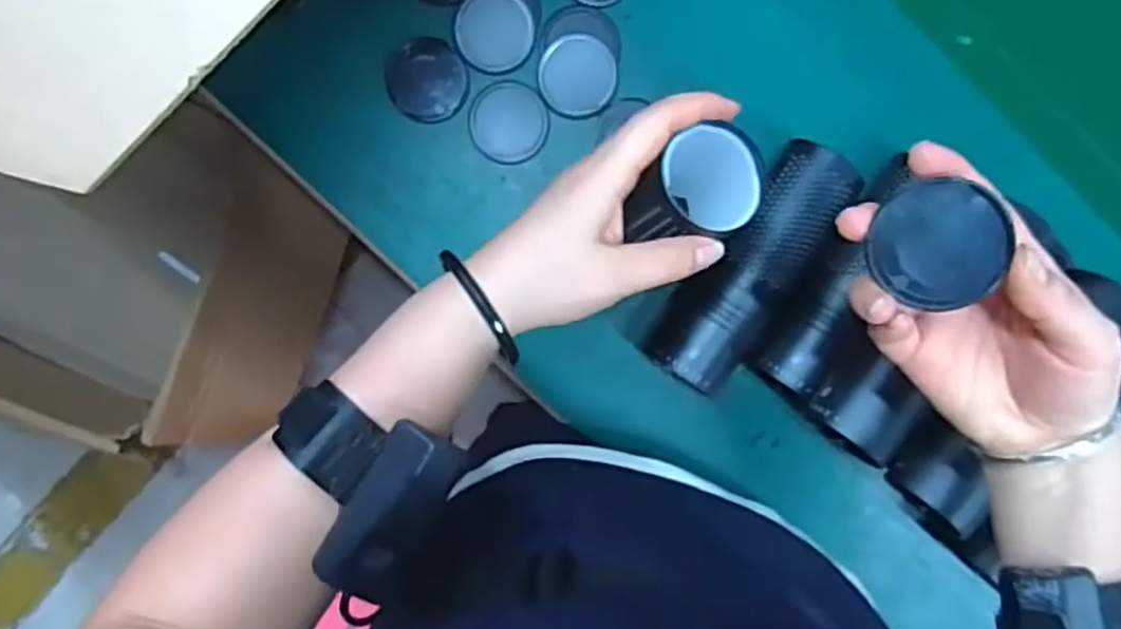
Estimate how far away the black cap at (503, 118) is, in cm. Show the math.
Opposite edges: (508, 80), (508, 166)
Actual size ≈ 5.6 cm
Apparent size = 166 − 80 = 86 px
Focal length ≈ 800 px
Depth = focal length × actual size ÷ apparent size = 800 × 5.6 ÷ 86 = 52.1 cm
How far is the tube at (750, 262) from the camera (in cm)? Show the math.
Opposite edges: (841, 155), (673, 378)
Actual size ≈ 17.6 cm
Apparent size = √((841 − 673)² + (378 − 155)²) = 279 px
Depth = focal length × actual size ÷ apparent size = 800 × 17.6 ÷ 279 = 50.5 cm
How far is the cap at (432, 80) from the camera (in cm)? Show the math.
Opposite edges: (427, 36), (427, 124)
Actual size ≈ 5.7 cm
Apparent size = 124 − 36 = 88 px
Depth = focal length × actual size ÷ apparent size = 800 × 5.7 ÷ 88 = 51.8 cm
